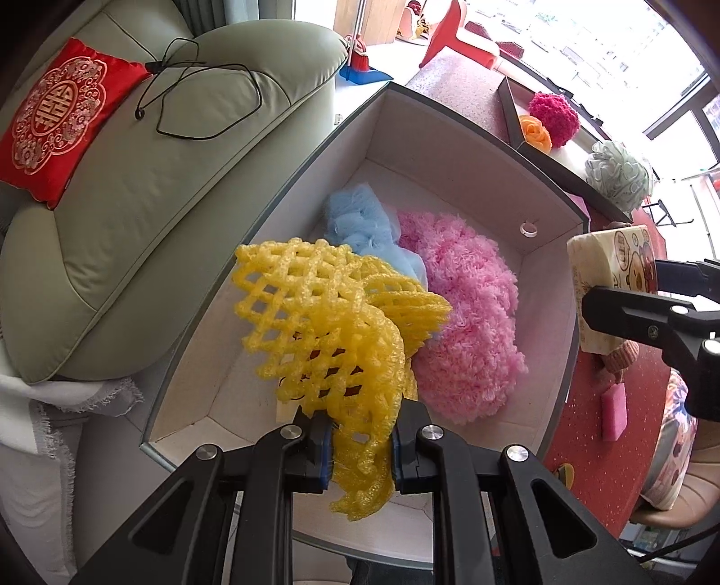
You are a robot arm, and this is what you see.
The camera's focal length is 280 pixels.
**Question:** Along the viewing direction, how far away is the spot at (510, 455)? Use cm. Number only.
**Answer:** 6.1

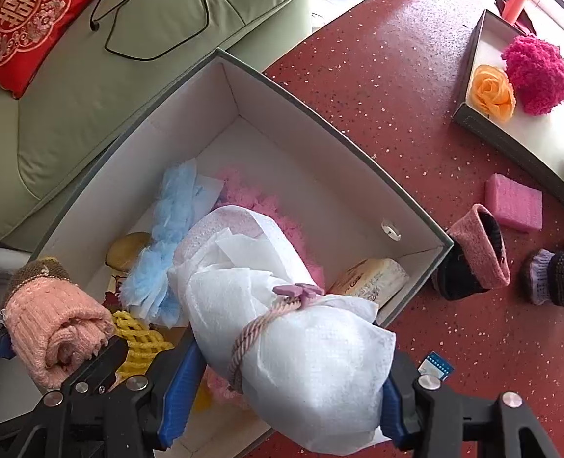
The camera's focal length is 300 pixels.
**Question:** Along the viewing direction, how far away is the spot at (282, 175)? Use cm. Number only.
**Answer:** 25.9

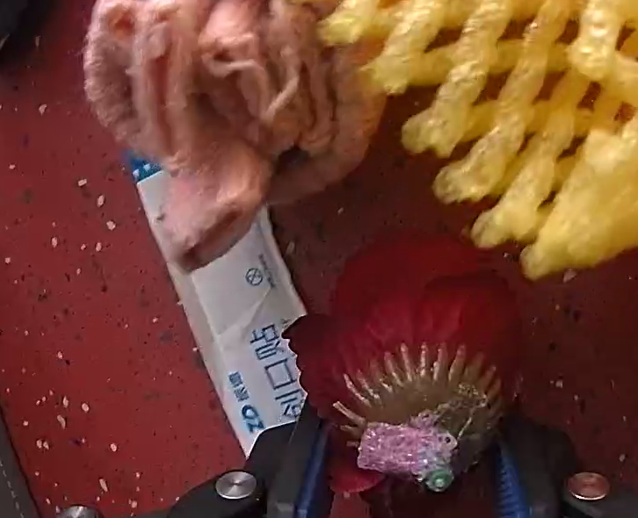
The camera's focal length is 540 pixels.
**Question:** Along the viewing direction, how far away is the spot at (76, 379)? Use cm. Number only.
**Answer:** 14.0

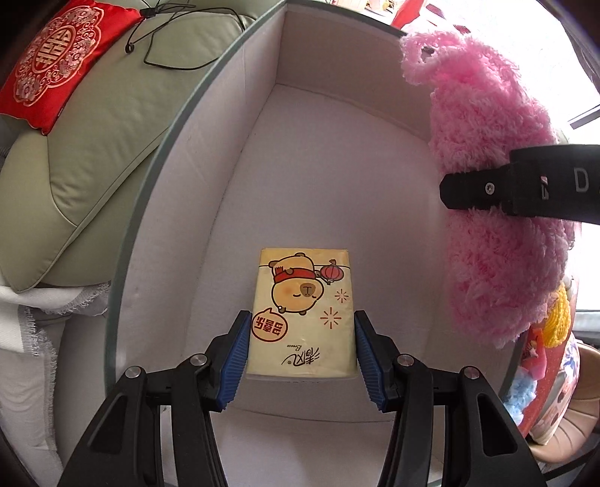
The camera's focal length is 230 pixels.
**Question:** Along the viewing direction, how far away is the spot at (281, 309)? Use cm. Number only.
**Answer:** 10.6

